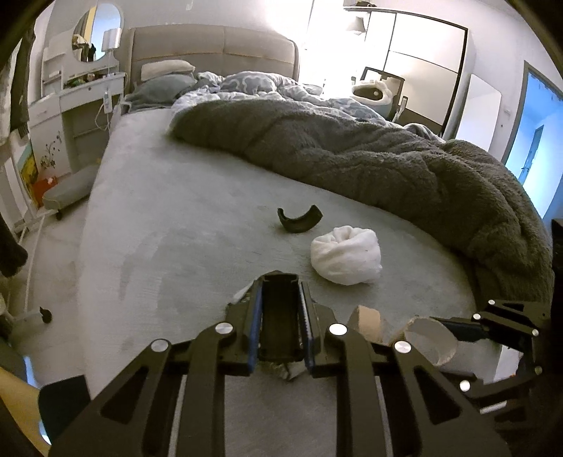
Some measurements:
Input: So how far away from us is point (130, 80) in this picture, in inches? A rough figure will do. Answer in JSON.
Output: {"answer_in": 36}
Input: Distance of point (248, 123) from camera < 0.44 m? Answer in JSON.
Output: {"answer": true}
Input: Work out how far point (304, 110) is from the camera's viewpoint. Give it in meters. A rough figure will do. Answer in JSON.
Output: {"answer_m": 0.34}
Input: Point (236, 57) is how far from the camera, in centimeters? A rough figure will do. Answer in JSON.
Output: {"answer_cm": 127}
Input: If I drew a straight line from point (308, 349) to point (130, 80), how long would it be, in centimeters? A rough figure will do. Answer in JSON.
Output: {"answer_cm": 169}
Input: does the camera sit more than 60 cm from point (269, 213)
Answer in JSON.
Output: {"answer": false}
